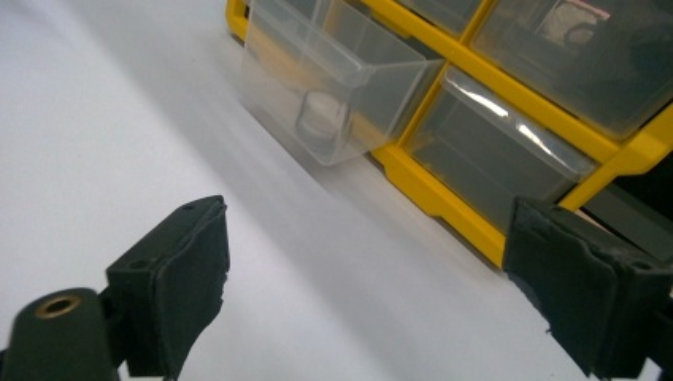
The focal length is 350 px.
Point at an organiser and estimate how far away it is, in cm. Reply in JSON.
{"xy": [335, 75], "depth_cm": 20.0}
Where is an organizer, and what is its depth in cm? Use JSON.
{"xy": [496, 51], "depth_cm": 23.2}
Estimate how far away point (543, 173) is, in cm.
22.9
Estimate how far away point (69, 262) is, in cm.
15.8
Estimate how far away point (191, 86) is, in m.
0.30
